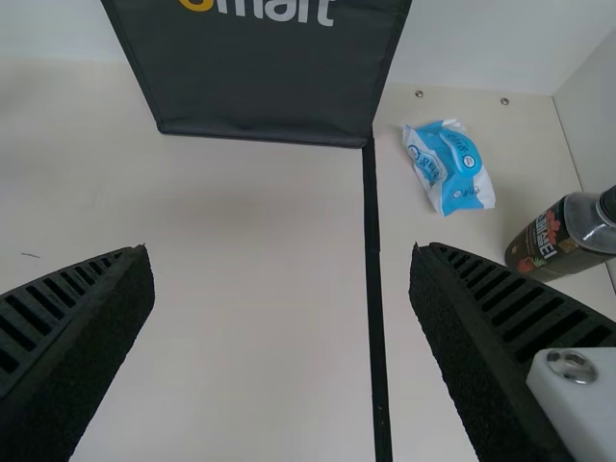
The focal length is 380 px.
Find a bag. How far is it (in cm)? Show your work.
Pixel: (292, 71)
Edge pixels: (135, 73), (386, 73)
Size in the image = 386 - 135 = 251 px
Real size ≈ 29.1 cm
Depth = focal length * real size / size in the image = 380 * 29.1 / 251 = 44.1 cm
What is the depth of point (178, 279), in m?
0.439
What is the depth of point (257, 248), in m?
0.462
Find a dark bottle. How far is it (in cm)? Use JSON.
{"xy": [570, 238], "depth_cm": 36.9}
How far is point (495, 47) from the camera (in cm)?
53.7
